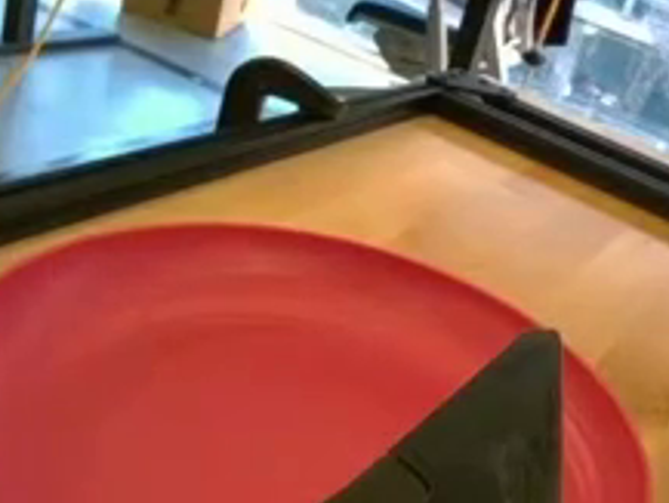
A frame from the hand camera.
Operator: Please give distance of the spot at pixel (180, 109) from the plate at (269, 415).
Robot: 2.89 m
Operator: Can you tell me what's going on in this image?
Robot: A dark gripper tip reaches over a red plate on a wooden surface with a black frame, with a bright room in the background.
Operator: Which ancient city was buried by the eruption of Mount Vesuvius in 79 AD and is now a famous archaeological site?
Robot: Pompeii was buried by that eruption.
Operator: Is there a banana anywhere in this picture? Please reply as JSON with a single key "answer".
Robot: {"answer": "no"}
Operator: Depth of the spot at pixel (328, 303) from the viewer?
Robot: 0.47 m
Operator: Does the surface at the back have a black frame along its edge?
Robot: Yes, a black frame runs along its edge.
Operator: Estimate the distance from the camera to the plate at (269, 415).
Robot: 0.40 m
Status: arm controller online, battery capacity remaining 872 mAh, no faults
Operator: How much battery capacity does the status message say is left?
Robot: The status message says 872 mAh is left.
